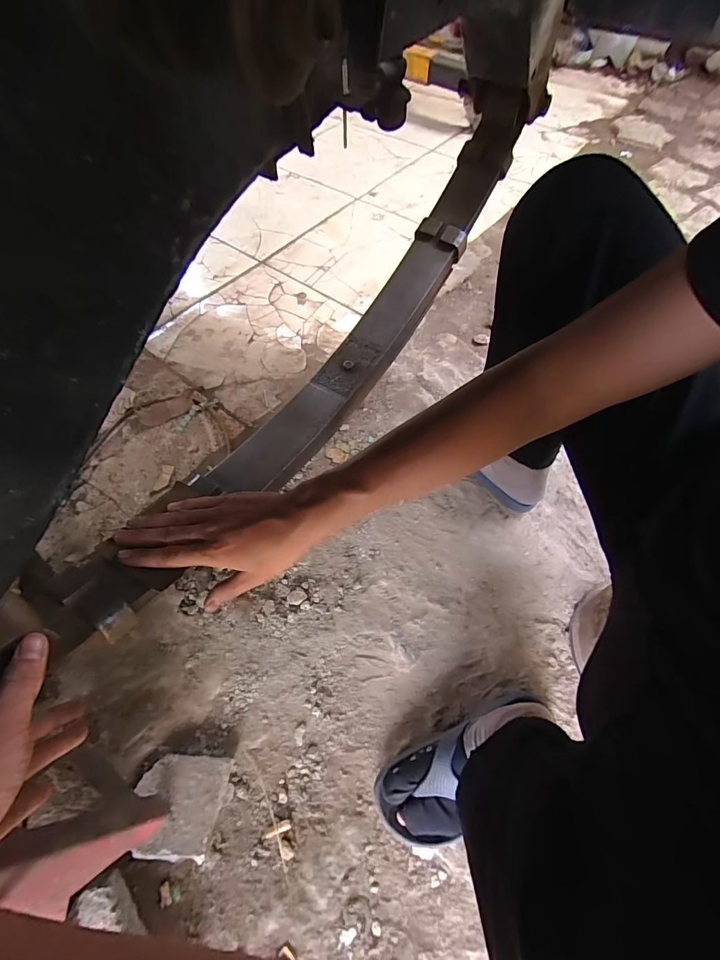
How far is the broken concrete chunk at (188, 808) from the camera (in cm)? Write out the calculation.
Endpoints: (174, 753), (174, 863)
Actual size ~ 13.8 cm
Apparent size = 863 - 753 = 110 px
Focal length ~ 390 px
Distance = focal length * actual size / apparent size = 390 * 13.8 / 110 = 48.9 cm
